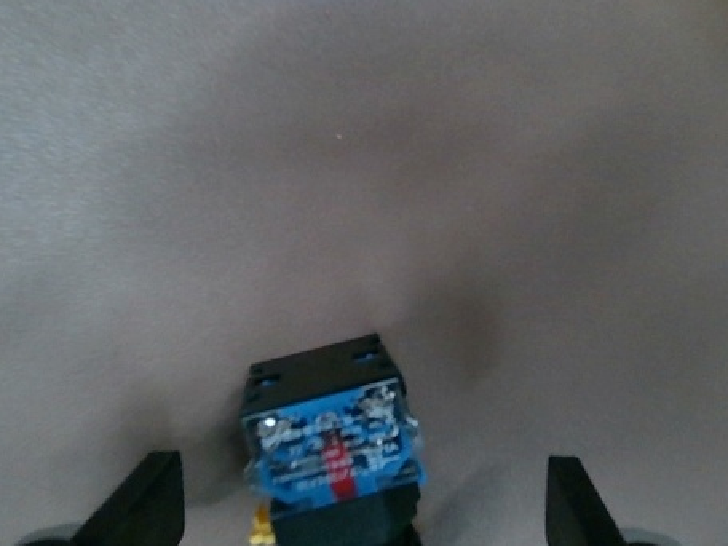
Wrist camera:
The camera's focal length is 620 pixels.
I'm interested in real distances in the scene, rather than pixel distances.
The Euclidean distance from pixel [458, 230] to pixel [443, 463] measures 63mm.
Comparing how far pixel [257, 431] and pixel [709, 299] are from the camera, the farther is pixel [709, 299].
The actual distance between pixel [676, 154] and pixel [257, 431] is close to 122mm.
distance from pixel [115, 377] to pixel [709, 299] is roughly 155mm
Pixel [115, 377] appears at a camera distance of 151mm.
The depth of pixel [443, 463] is 166mm.
